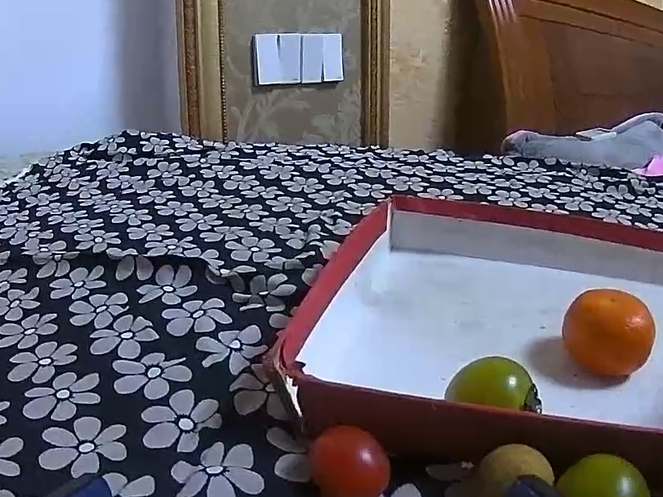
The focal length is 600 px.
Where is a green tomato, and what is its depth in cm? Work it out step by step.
Position in the image: (487, 381)
Opposite edges: (454, 376), (534, 386)
Apparent span = √((534 - 454)² + (386 - 376)²) = 81 px
Real span ≈ 2.9 cm
Distance from the camera = focal length × real span / apparent span = 600 × 2.9 / 81 = 21.5 cm
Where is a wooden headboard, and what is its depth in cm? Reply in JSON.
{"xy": [563, 55], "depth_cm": 122.9}
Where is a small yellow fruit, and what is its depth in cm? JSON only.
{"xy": [492, 472], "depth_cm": 17.9}
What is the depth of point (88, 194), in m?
0.54
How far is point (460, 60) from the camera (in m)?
1.20
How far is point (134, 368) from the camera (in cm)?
26.4
